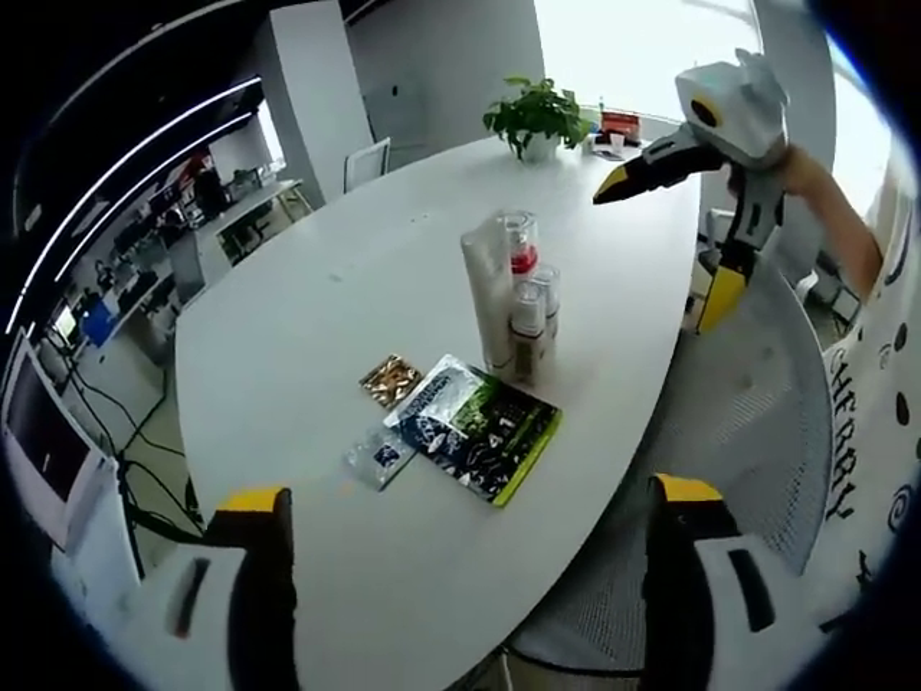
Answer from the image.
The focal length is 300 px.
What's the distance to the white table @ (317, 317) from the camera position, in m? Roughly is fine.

Approximately 0.49 m

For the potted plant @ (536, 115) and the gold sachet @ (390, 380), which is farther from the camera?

The potted plant

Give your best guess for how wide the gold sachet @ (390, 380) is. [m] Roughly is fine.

Approximately 0.06 m

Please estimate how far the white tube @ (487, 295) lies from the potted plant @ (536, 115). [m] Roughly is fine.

Approximately 0.93 m

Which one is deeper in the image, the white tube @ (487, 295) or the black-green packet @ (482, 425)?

The black-green packet

